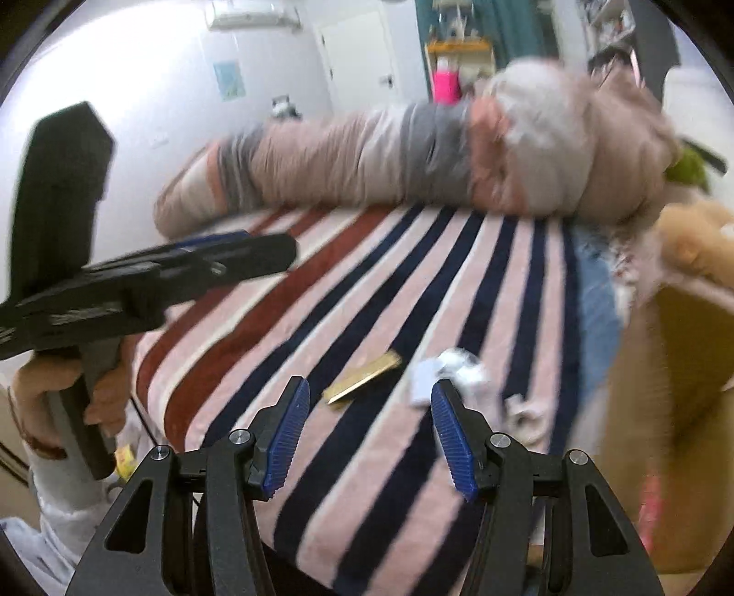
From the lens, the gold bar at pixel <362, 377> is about 0.29m away.
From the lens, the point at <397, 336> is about 0.34m away.
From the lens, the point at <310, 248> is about 0.54m away.
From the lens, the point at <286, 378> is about 0.32m away.
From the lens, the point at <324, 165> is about 0.58m away.
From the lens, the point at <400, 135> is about 0.50m away.
